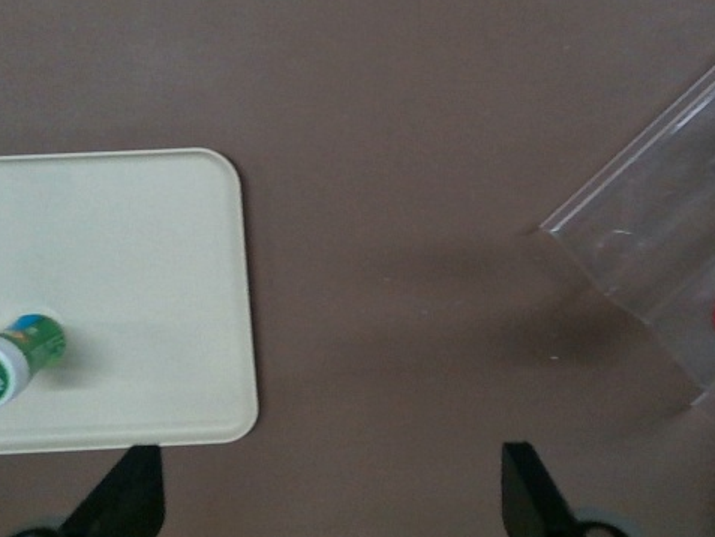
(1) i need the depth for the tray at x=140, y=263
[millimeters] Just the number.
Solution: 511
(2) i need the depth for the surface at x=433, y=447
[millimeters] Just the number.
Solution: 557
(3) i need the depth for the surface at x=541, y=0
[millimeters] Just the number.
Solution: 472
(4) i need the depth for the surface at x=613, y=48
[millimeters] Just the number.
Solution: 481
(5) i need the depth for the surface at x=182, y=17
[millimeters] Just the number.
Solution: 470
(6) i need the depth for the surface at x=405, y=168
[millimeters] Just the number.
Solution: 500
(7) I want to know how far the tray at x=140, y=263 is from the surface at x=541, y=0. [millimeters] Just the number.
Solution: 412
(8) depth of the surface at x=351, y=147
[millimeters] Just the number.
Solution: 495
